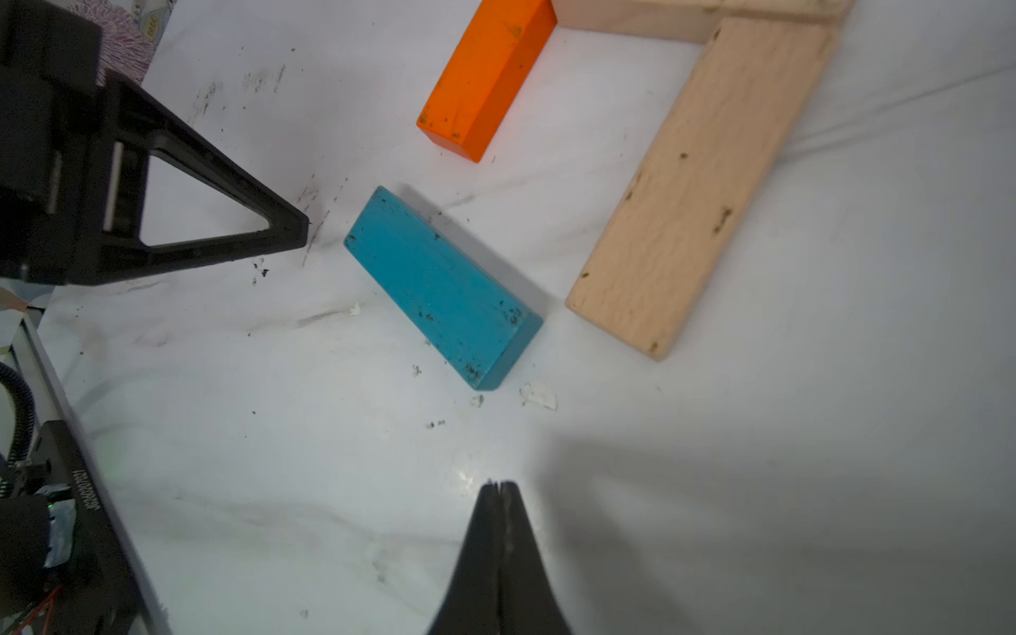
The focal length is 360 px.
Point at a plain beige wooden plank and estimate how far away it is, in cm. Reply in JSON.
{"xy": [763, 60], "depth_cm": 9.6}
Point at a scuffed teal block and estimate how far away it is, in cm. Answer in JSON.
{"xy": [474, 320], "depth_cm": 11.6}
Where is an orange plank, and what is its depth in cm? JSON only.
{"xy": [509, 29], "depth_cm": 13.8}
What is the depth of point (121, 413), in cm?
24.1
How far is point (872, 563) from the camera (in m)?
0.078
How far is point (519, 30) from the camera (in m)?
0.136
